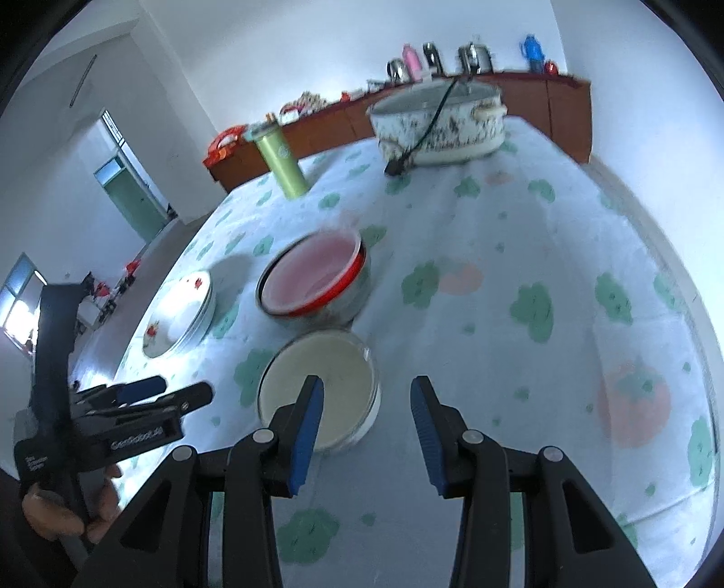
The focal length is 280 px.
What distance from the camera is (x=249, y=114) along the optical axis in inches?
87.55

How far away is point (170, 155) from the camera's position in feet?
8.527

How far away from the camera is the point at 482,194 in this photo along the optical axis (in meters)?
0.365

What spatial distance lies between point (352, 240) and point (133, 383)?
0.263 metres

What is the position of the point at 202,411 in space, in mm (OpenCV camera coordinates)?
(-206, 127, 292)

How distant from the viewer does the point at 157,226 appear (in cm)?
476.4

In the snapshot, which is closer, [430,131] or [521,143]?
[430,131]

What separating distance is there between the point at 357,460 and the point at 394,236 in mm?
278

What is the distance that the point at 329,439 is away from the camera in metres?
0.182

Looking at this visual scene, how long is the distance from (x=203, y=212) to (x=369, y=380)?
4.246 meters

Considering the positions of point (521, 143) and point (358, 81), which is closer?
point (521, 143)

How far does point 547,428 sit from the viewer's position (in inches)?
6.59

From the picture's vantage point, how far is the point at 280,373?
23.8 cm

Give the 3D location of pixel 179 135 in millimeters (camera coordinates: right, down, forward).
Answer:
(-2309, -2199, 2359)

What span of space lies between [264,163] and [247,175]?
25.6cm

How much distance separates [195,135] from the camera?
7.805 feet

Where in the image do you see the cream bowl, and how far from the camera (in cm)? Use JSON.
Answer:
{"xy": [341, 384], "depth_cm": 21.6}

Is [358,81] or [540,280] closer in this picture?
[540,280]
